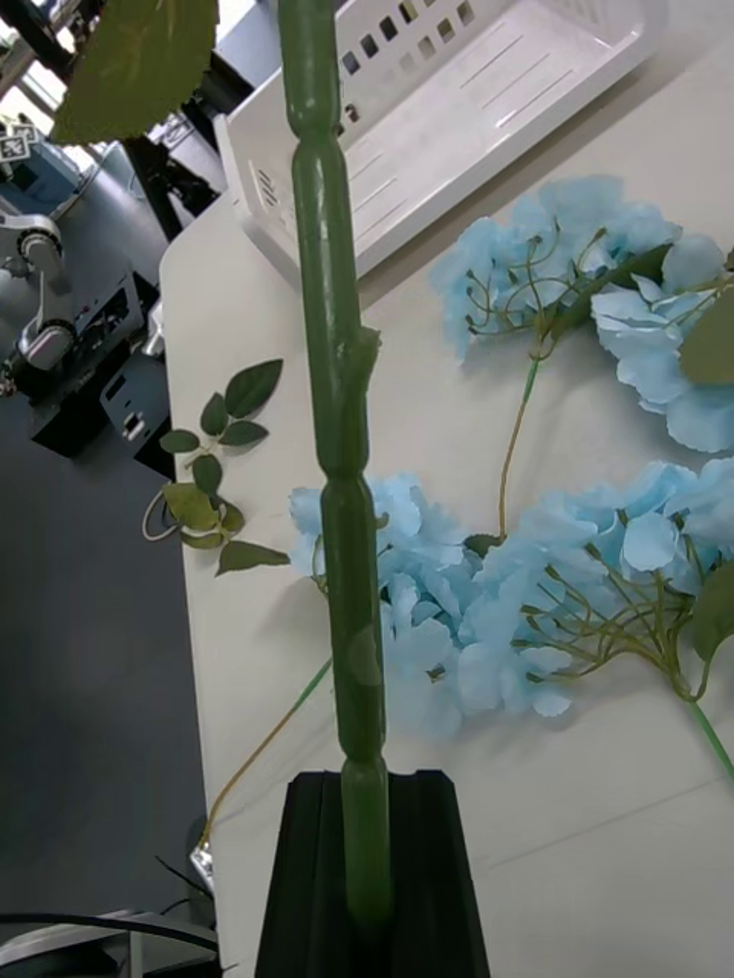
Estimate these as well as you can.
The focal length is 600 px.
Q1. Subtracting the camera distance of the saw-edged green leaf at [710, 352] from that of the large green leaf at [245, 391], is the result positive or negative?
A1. positive

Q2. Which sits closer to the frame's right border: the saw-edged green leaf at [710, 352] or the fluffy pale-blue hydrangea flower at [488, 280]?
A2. the saw-edged green leaf

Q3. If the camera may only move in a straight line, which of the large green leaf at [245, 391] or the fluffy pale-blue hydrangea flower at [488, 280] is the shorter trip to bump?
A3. the fluffy pale-blue hydrangea flower

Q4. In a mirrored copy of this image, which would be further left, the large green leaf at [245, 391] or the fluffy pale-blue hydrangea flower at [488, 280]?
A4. the fluffy pale-blue hydrangea flower

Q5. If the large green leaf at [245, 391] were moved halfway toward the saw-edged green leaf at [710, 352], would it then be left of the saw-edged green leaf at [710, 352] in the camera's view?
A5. yes

